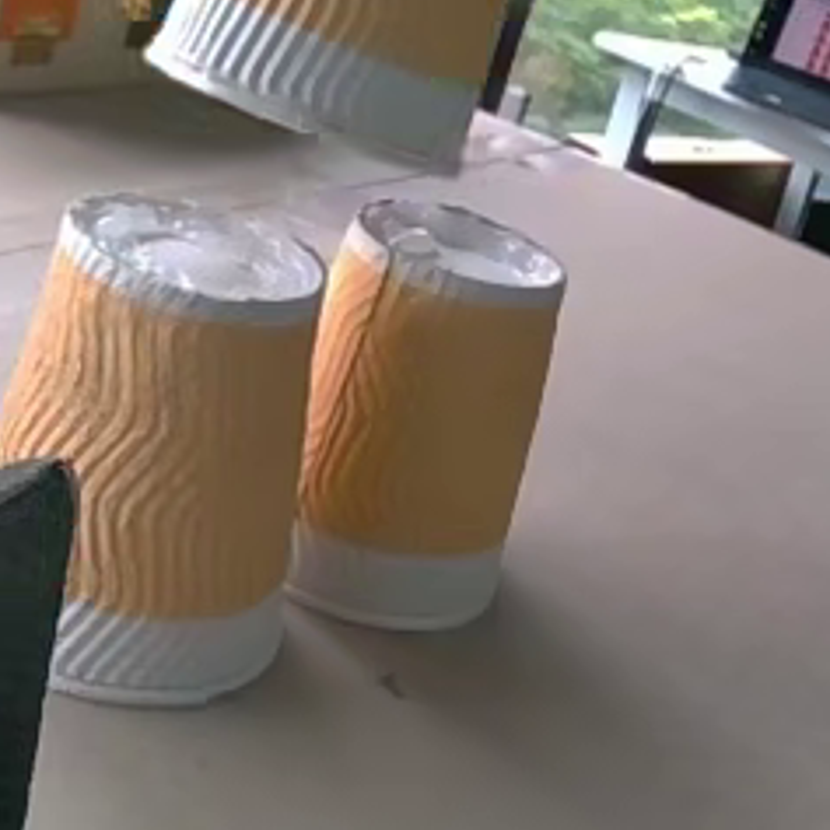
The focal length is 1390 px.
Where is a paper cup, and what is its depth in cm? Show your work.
Location: (169, 344)
Edge pixels: (114, 702), (175, 205)
Apparent size = √((175 − 114)² + (702 − 205)²) = 501 px
Actual size ≈ 10.0 cm
Depth = focal length × actual size / apparent size = 1390 × 10.0 / 501 = 27.7 cm
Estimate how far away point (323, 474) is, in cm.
31.6
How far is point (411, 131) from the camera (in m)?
0.317
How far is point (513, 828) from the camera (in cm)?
27.0
